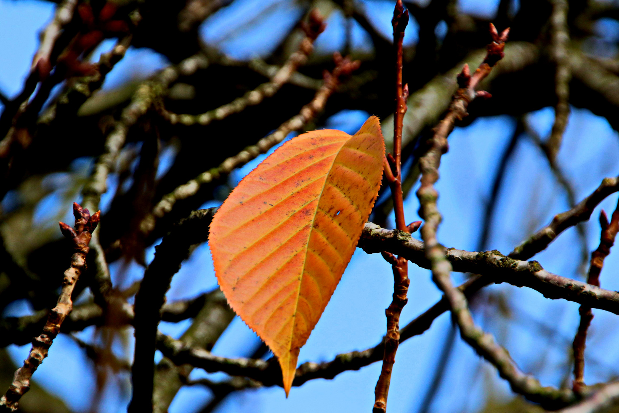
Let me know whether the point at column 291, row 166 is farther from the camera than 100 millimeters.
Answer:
yes
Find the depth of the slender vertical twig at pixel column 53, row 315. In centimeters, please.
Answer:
That's 24.9 centimeters.
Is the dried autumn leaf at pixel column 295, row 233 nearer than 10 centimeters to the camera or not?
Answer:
no
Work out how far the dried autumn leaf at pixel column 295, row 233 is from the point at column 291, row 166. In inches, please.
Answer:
Approximately 1.1 inches.
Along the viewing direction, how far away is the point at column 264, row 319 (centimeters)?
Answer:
I'd say 22.2 centimeters.
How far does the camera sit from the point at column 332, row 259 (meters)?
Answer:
The camera is 0.228 meters from the point at column 332, row 259.
